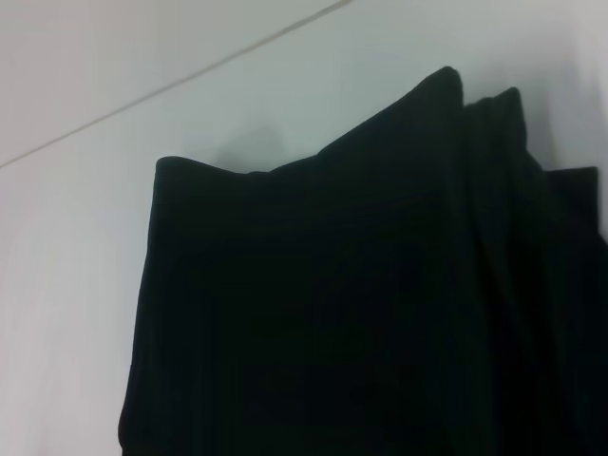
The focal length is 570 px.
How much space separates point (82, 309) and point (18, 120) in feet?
0.958

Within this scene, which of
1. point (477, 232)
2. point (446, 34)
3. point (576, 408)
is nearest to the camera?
point (576, 408)

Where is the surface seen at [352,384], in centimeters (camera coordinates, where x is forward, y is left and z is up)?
(29.0, -2.2, -7.8)

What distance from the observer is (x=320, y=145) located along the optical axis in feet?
1.144

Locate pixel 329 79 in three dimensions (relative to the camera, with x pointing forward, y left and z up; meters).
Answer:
(0.357, -0.012, 0.093)

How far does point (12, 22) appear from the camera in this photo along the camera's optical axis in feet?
2.415

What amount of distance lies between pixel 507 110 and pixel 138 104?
0.332 m

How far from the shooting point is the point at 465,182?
274mm

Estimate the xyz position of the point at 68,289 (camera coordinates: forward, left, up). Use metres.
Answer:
(0.496, 0.206, -0.051)

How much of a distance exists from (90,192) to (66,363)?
0.147 metres

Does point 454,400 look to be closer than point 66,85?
Yes

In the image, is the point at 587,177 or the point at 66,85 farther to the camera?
the point at 66,85

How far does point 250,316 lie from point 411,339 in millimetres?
105

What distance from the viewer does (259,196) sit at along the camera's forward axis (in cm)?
35.9

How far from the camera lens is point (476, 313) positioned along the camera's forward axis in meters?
0.257

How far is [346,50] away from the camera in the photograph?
35.3 cm

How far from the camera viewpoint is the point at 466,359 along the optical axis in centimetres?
25.4

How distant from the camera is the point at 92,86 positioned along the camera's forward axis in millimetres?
556

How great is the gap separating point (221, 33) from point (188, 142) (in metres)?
0.087

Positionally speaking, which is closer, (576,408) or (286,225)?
(576,408)

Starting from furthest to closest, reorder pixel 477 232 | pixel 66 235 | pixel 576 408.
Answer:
1. pixel 66 235
2. pixel 477 232
3. pixel 576 408

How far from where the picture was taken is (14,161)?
2.075 ft

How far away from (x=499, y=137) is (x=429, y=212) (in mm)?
47
